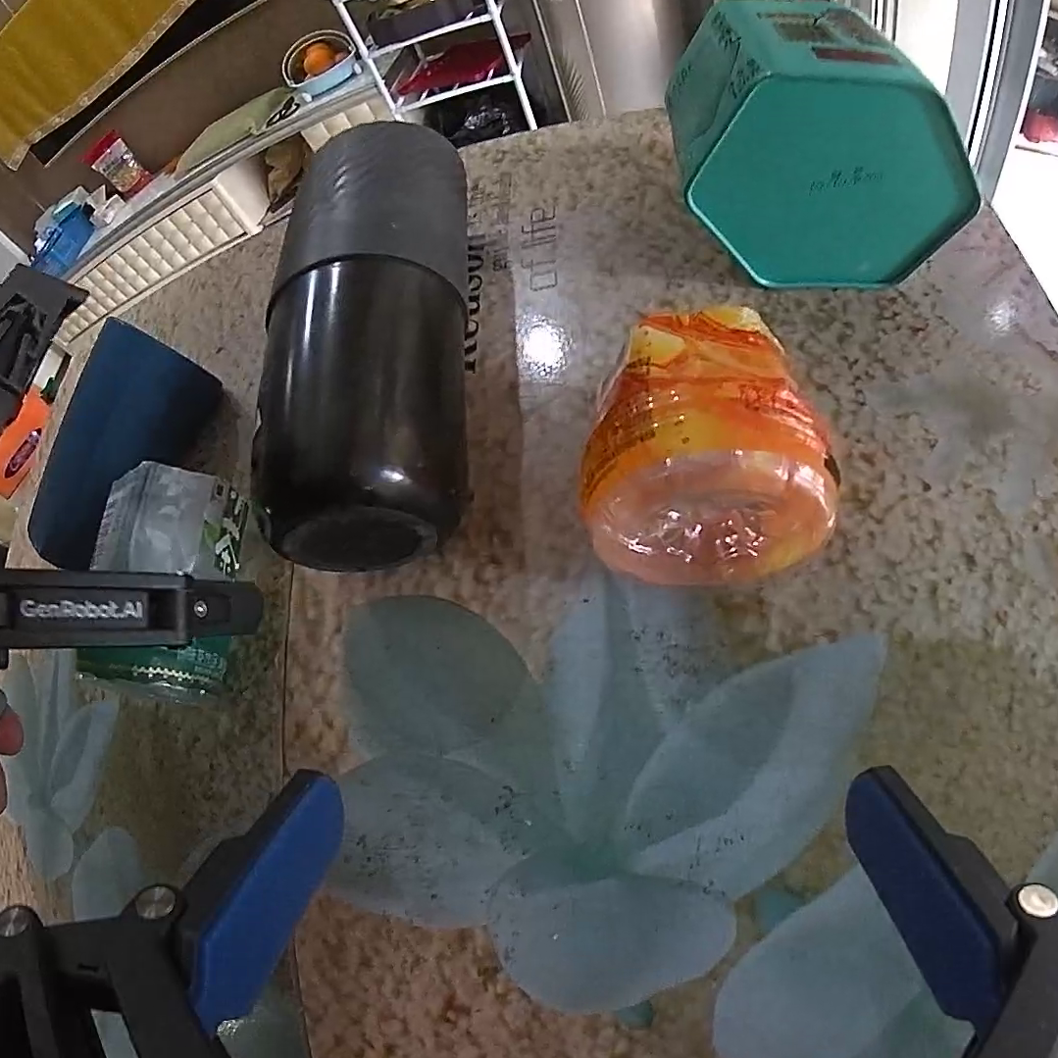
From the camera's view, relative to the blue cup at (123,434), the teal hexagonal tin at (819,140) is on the right.
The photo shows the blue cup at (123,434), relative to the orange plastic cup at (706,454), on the left.
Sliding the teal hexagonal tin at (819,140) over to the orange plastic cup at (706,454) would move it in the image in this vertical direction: down.
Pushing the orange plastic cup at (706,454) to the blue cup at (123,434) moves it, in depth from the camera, farther
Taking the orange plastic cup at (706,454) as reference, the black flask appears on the left side in the photo.
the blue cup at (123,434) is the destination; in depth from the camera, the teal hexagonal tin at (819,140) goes farther
